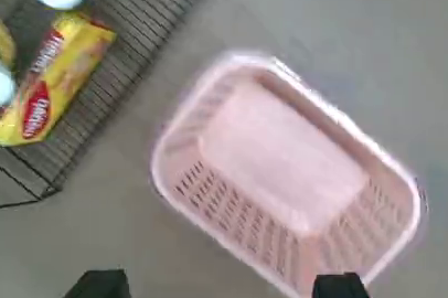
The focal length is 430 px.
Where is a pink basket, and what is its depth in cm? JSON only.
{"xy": [269, 169], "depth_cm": 63.3}
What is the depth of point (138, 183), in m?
0.652
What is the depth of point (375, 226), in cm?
53.1
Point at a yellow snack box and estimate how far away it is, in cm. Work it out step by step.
Location: (76, 42)
Endpoints: (9, 145), (91, 19)
Apparent size = sqrt((91 - 9)^2 + (145 - 19)^2) = 150 px
True size: about 20.2 cm
Depth = focal length * true size / apparent size = 430 * 20.2 / 150 = 57.9 cm
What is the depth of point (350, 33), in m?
0.603
